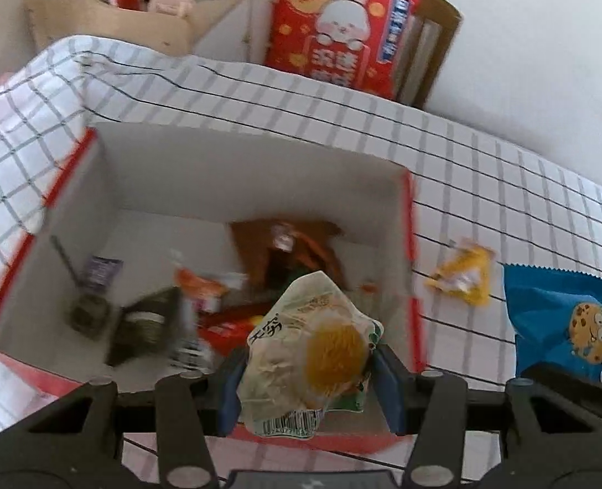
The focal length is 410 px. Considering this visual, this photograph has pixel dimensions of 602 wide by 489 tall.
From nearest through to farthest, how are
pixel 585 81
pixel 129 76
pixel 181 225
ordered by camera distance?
pixel 181 225 → pixel 129 76 → pixel 585 81

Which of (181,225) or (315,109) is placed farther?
(315,109)

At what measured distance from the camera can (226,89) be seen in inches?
20.95

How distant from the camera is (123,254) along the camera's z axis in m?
0.362

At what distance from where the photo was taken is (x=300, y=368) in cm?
12.9

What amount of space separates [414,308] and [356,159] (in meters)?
0.133

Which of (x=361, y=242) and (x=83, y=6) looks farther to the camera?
(x=83, y=6)

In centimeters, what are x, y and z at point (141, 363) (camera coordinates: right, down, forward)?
(-12.7, 9.4, 30.3)

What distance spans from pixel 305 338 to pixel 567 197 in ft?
1.762

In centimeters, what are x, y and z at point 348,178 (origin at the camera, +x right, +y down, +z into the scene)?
(3.9, -5.4, 33.8)

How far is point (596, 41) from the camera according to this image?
83.3cm

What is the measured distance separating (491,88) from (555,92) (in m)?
0.205

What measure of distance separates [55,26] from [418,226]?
66.2cm

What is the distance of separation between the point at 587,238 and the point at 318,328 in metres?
0.499

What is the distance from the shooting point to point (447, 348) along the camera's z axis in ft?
1.143

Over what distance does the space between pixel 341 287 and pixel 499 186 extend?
11.40 inches

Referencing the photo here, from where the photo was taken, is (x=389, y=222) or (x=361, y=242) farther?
(x=361, y=242)

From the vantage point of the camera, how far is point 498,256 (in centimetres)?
41.9

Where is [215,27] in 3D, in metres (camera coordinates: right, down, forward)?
(-0.147, -0.370, 0.628)

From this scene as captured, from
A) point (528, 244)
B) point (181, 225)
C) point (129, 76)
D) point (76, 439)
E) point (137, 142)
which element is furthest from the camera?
point (129, 76)

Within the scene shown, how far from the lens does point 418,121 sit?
0.541 meters

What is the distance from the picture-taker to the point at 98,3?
516 mm

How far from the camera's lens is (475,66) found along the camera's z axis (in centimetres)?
103.3
